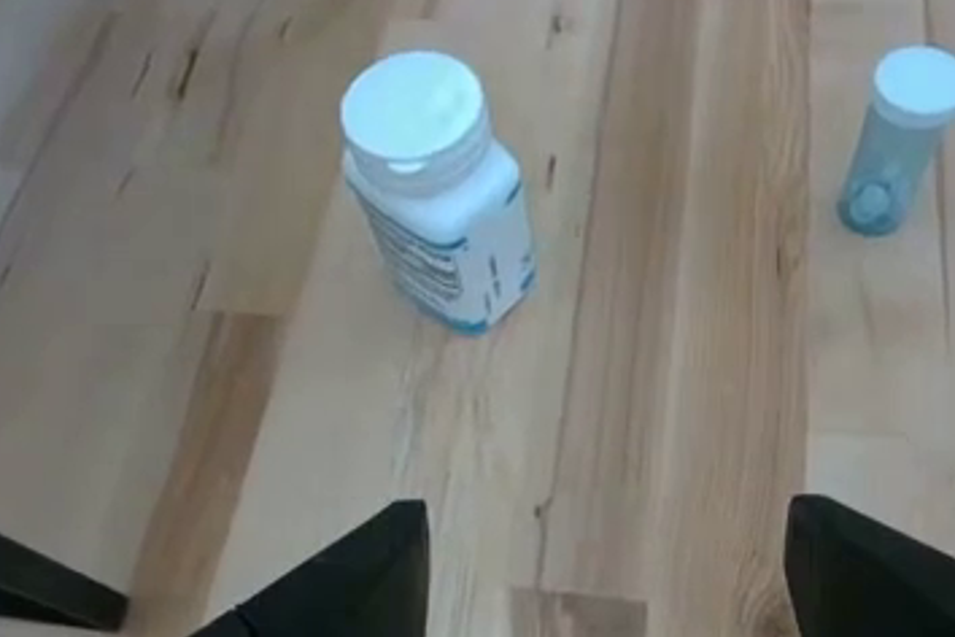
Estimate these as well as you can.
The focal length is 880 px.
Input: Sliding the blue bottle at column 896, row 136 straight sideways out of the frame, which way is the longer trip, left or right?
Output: Left
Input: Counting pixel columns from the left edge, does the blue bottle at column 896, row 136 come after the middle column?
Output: Yes
